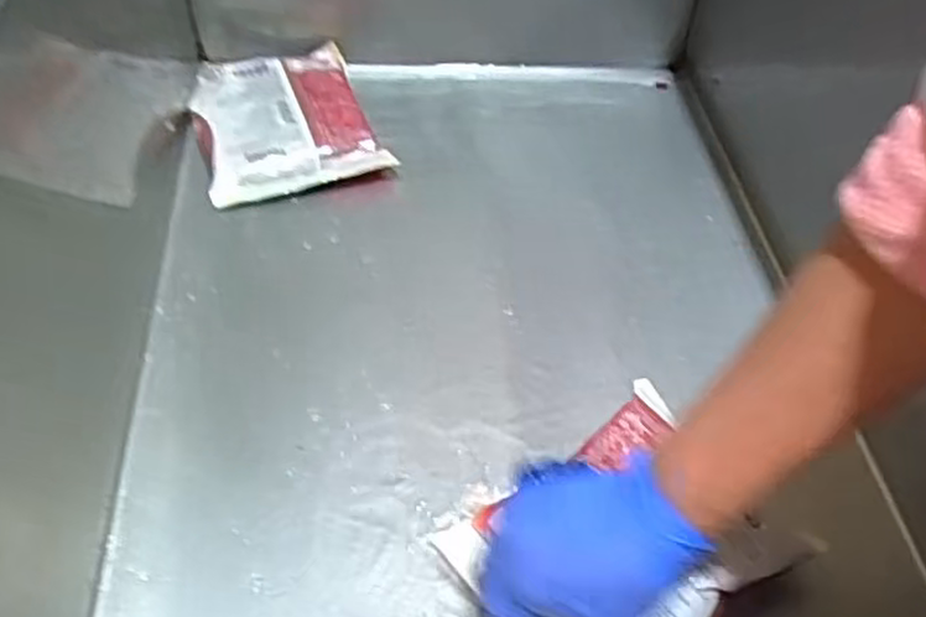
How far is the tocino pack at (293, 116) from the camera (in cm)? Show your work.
Opposite edges: (210, 201), (395, 156)
Real size ≈ 15.9 cm
Size in pixels = √((395 - 210)² + (201 - 156)²) = 190 px
Focal length ≈ 830 px
Depth = focal length × real size / size in pixels = 830 × 15.9 / 190 = 69.5 cm
